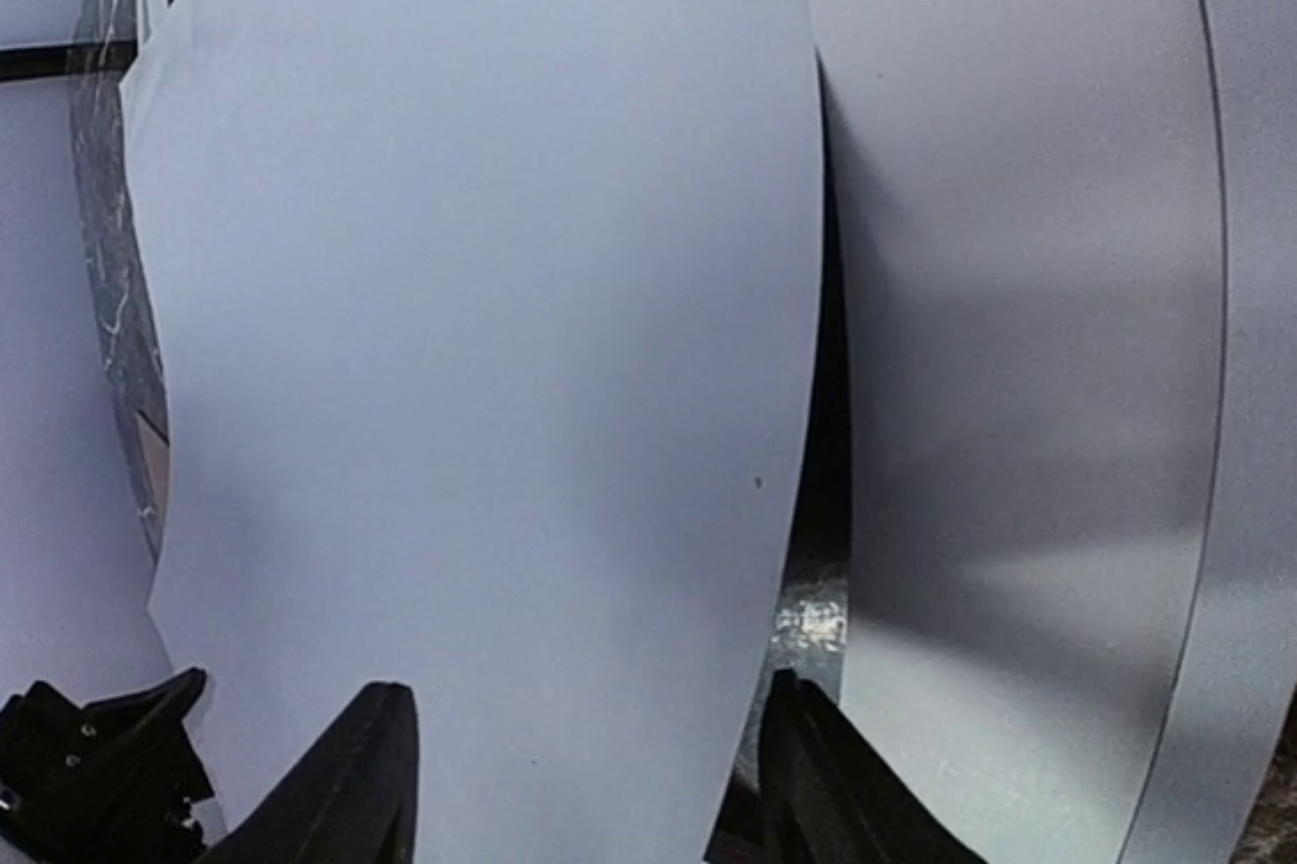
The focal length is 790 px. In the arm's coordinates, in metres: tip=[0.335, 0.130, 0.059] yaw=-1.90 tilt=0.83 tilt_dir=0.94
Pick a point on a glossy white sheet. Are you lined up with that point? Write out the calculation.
Glossy white sheet: pixel (473, 108)
Where the gripper would land, going straight down: (779, 594)
Gap right in the image ~ -0.075 m
Gap up in the image ~ 0.079 m
Image right, in the arm's axes = (cos(yaw), sin(yaw)) = (cos(-1.90), sin(-1.90)) = (-0.323, -0.946)
Image up, in the arm's axes = (-sin(yaw), cos(yaw)) = (0.946, -0.323)
Move = gap right * image right + gap up * image up = -0.075 * (-0.323, -0.946) + 0.079 * (0.946, -0.323) = (0.099, 0.045) m
Goal = tip + move = (0.335, 0.130) + (0.099, 0.045) = (0.434, 0.175) m
Distance to move = sqrt(0.099**2 + 0.045**2) = 0.109 m
Lined up (within 0.02 m)? 0.109 >= 0.02, so no
